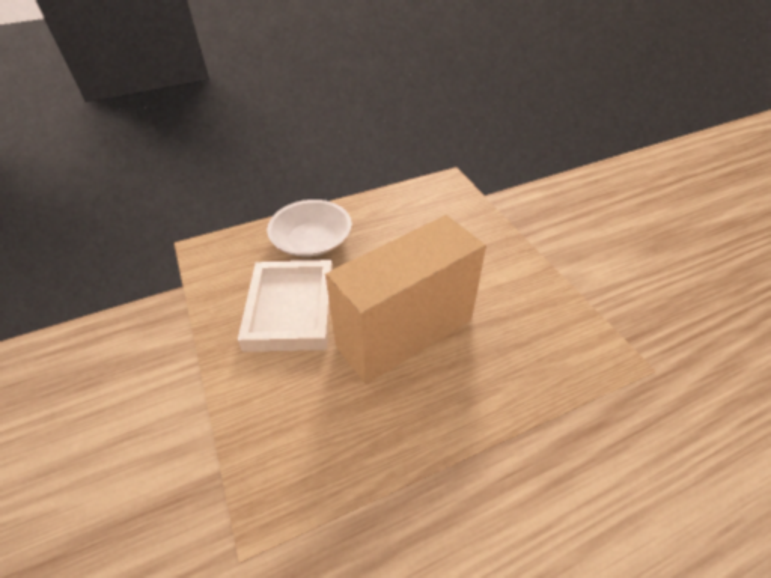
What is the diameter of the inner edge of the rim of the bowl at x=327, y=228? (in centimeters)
9
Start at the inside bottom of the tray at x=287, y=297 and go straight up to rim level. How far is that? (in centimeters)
1
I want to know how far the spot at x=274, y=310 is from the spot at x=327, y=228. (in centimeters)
14
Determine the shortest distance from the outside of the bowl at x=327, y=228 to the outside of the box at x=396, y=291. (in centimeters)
10
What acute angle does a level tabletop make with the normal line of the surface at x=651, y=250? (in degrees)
90
